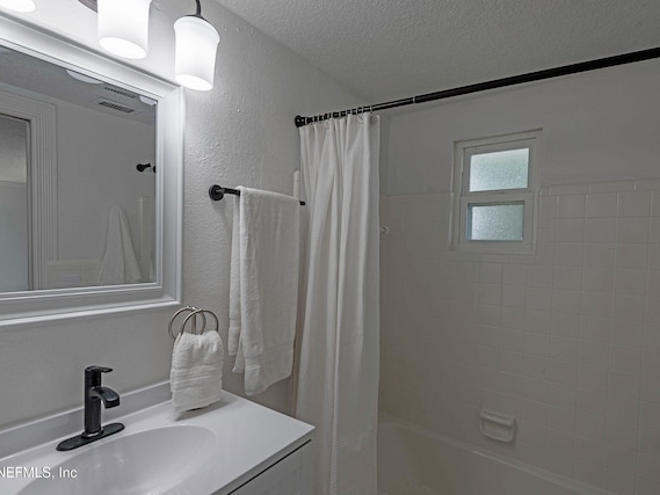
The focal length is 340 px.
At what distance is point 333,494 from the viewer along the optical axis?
1430mm

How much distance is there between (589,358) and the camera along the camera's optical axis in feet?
5.69

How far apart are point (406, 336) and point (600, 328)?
39.3 inches

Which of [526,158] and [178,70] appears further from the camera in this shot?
[526,158]

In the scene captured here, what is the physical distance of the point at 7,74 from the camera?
0.81 meters

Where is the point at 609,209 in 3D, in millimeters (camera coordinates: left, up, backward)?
(-1328, 182, -1682)

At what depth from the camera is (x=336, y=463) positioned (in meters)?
1.44

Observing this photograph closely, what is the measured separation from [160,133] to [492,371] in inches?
79.2

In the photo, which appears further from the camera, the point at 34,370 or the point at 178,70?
the point at 178,70

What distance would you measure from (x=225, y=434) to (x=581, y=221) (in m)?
1.84

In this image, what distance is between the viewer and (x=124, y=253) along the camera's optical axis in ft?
3.41

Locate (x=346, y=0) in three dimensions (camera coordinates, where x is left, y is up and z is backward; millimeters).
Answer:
(-58, 900, -1258)

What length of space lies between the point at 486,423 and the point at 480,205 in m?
1.25

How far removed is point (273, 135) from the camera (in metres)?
1.53

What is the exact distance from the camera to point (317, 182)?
1.56 metres

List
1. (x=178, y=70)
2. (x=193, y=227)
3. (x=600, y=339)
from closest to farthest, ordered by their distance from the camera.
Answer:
1. (x=178, y=70)
2. (x=193, y=227)
3. (x=600, y=339)

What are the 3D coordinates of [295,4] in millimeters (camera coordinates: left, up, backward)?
(131, 905, -1278)

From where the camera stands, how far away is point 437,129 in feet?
7.17

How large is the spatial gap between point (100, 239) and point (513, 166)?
2053mm

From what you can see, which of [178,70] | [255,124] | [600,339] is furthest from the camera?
[600,339]

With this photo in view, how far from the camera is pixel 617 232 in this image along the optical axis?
1665mm

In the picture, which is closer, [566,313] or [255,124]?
[255,124]

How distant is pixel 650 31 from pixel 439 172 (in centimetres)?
104
